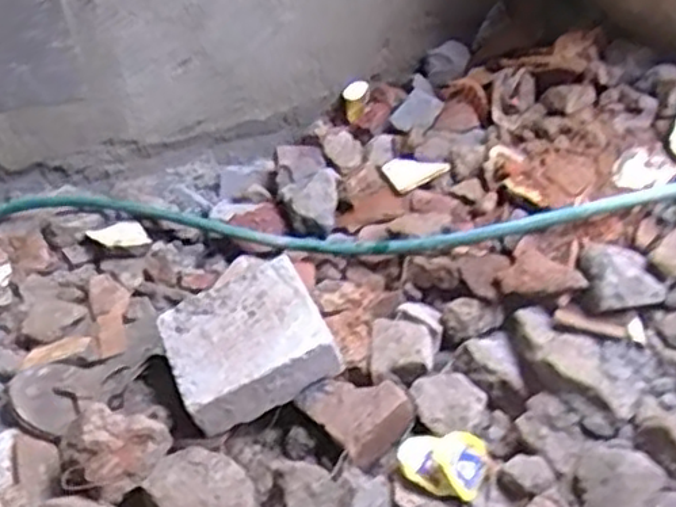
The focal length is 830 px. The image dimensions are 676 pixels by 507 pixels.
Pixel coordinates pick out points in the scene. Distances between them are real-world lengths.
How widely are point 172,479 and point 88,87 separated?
63.1 cm

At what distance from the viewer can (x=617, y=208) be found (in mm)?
1013

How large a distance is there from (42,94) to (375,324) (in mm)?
651

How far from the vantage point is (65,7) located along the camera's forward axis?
1191 millimetres

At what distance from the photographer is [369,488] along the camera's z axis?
89.8cm

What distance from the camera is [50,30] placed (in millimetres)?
1214

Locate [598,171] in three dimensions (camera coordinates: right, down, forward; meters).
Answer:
(0.345, -0.109, 1.088)

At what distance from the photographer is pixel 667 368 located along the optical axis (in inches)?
35.41

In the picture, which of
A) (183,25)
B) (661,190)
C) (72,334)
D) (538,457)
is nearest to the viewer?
(538,457)

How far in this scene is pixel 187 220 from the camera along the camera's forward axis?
1260mm

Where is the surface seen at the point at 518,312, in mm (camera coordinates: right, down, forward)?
(213, 70, 976)

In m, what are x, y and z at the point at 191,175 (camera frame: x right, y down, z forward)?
(-0.245, -0.131, 1.400)

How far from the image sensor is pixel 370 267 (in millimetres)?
1114

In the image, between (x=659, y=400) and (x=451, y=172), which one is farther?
(x=451, y=172)

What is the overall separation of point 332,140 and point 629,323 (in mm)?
592

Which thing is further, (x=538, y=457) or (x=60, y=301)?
(x=60, y=301)

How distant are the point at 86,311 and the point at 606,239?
0.70 meters

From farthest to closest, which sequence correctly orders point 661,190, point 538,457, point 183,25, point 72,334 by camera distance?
point 183,25 > point 72,334 > point 661,190 > point 538,457

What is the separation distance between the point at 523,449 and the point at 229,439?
0.34 meters

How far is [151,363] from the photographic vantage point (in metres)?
1.05

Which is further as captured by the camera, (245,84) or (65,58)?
(245,84)

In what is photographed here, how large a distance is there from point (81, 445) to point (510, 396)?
472 millimetres

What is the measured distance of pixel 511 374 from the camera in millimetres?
942
